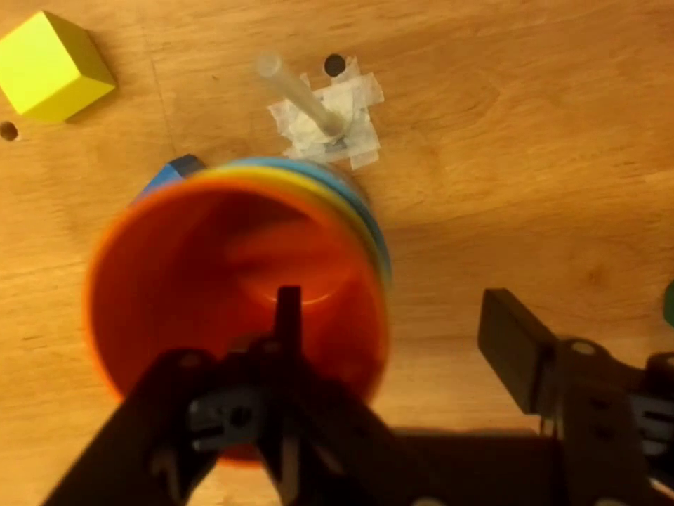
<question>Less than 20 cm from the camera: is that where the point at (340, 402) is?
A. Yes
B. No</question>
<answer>A</answer>
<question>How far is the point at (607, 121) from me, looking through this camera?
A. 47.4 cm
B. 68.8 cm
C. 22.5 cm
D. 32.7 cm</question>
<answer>C</answer>
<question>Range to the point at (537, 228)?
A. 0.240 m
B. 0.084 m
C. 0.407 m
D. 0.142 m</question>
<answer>A</answer>
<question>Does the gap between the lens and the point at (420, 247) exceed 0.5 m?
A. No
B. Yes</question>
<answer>A</answer>
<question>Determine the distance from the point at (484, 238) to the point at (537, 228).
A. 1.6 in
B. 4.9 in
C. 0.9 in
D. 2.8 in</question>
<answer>C</answer>
